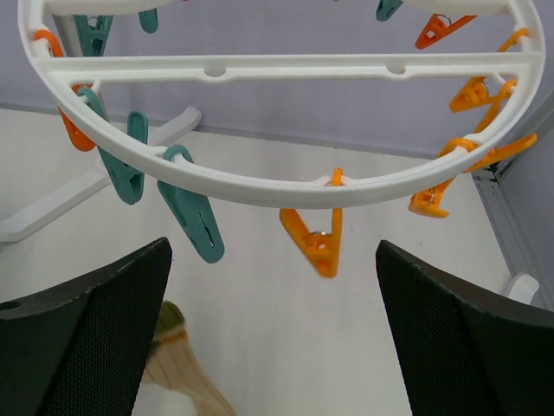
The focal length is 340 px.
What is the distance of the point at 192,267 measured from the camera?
472 mm

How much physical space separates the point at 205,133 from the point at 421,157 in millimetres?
424

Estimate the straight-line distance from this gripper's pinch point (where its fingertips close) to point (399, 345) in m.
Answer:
0.06

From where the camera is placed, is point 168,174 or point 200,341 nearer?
point 168,174

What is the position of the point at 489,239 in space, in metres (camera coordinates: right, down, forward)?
(0.357, 0.054, 0.567)

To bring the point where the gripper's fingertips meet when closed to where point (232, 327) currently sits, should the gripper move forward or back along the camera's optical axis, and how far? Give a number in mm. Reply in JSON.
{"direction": "forward", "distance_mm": 281}

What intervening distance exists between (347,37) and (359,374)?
47.8 cm

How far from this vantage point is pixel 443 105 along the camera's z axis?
1.984ft

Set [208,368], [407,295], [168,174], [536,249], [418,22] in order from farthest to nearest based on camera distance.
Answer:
[536,249] > [418,22] > [208,368] > [168,174] > [407,295]

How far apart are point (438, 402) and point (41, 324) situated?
10.0cm

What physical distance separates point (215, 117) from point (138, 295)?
1.885ft

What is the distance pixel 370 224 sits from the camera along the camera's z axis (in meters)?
0.56

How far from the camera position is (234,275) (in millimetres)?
473

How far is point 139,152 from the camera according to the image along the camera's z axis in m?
0.13

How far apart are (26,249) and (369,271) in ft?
1.58

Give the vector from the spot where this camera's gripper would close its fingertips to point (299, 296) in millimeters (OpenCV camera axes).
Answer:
(31, 105, 317)

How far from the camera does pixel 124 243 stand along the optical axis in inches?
18.91

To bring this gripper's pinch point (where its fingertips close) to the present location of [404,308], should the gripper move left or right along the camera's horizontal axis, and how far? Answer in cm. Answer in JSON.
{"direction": "right", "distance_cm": 4.7}

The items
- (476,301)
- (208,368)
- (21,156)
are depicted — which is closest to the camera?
(476,301)

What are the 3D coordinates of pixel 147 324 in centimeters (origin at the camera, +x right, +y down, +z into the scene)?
(-4.8, 4.3, 12.4)

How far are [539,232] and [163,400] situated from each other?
2.157 feet

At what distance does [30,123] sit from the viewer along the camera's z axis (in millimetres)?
597

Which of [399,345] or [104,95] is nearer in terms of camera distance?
[399,345]

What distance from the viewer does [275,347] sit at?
422 millimetres

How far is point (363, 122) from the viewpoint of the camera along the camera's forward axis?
64.2 centimetres

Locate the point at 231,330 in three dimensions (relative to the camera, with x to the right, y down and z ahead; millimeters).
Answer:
(-59, 156, 428)

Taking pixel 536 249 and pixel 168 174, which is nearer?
pixel 168 174
